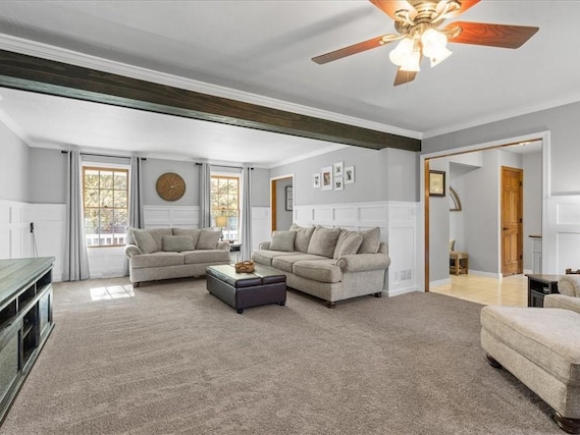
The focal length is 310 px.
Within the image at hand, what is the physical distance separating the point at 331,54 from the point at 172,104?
1.70 metres

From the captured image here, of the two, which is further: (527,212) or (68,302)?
(527,212)

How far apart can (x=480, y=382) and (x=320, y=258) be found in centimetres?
289

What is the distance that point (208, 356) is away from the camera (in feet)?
8.62

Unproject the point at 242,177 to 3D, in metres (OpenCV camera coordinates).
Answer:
(-1.22, -1.00, 7.76)

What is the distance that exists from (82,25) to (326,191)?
459cm

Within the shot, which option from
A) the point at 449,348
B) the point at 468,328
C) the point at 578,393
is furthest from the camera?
the point at 468,328

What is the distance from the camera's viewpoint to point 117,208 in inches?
248

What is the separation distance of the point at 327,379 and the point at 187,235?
473cm

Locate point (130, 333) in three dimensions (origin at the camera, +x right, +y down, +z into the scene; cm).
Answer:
(-163, 119, 312)

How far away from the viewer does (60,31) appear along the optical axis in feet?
6.98

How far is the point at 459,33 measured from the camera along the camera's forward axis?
1686 mm

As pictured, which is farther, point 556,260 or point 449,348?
point 556,260

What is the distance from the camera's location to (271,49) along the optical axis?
2429mm

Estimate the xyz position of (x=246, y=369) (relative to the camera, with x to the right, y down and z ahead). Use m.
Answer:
(-0.35, 1.19, 2.41)

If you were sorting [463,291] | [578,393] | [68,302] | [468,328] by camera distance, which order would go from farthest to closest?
[463,291], [68,302], [468,328], [578,393]

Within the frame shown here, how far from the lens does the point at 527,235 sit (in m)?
6.61

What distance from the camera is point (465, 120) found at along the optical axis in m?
4.33

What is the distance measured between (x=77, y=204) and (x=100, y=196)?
1.73 ft

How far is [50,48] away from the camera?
2.30 m

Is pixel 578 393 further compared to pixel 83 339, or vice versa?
pixel 83 339

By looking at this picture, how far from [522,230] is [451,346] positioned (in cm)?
527

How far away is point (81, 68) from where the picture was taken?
2465 millimetres
